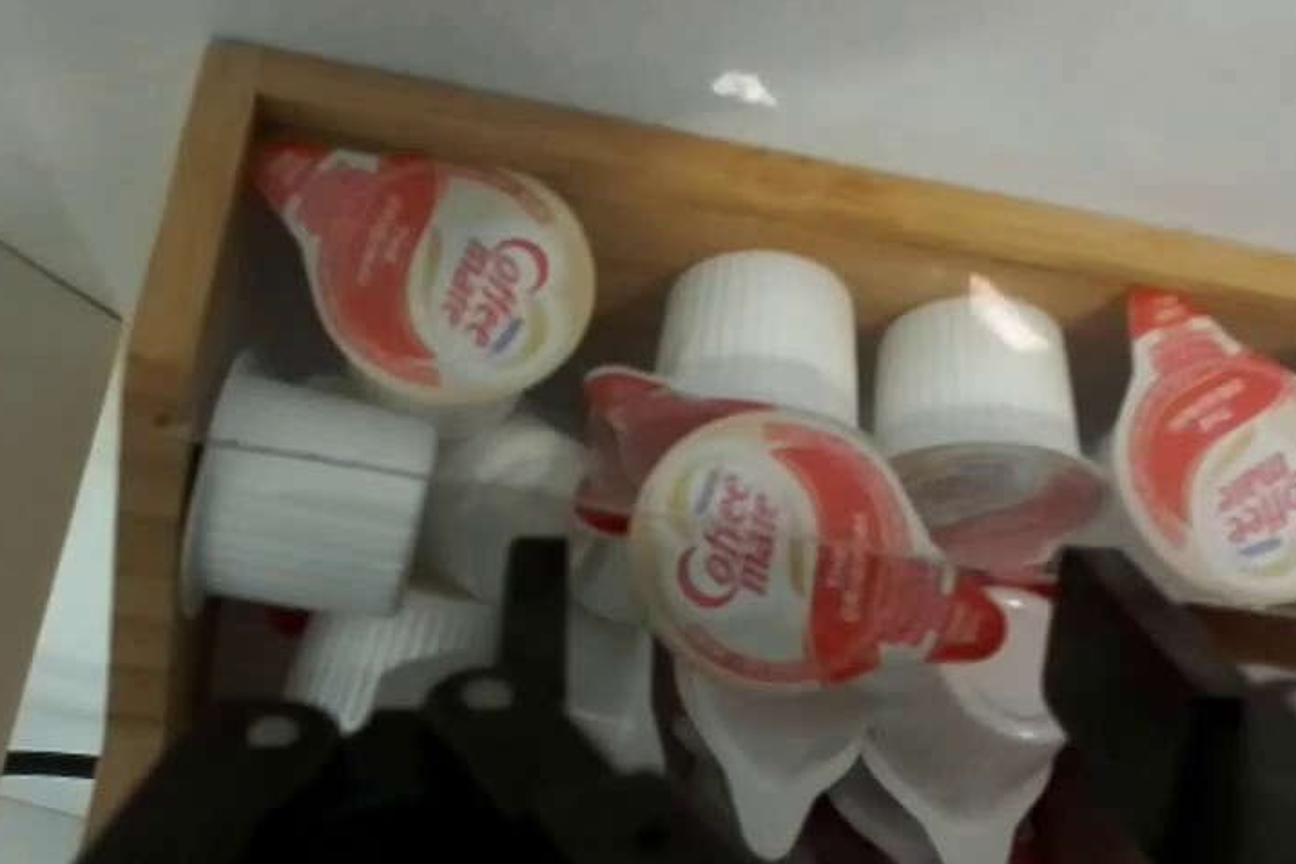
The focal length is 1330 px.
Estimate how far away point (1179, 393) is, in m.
0.181
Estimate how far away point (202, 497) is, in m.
0.169
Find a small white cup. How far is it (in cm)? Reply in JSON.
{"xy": [316, 462], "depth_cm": 17.0}
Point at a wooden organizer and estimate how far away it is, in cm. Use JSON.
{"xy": [678, 196], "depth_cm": 17.6}
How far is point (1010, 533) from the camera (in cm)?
18.6
